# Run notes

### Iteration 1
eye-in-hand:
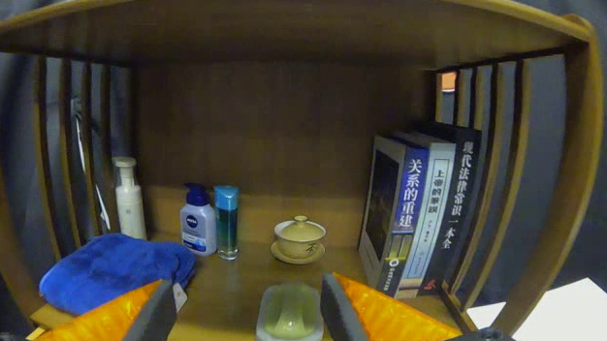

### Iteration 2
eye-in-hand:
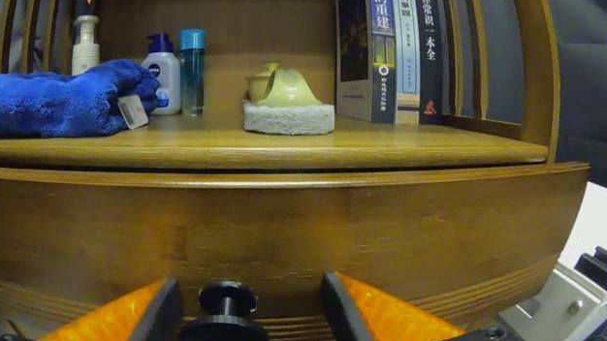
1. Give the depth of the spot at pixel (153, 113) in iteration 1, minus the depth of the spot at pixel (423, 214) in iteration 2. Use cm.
37.9 centimeters.
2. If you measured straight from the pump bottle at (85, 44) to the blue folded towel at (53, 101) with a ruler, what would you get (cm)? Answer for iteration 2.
About 28.0 centimeters.
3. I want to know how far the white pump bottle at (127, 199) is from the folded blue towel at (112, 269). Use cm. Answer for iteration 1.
About 17.7 centimeters.
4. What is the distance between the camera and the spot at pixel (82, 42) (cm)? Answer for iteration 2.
About 36.7 centimeters.
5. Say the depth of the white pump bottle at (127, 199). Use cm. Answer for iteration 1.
About 47.6 centimeters.
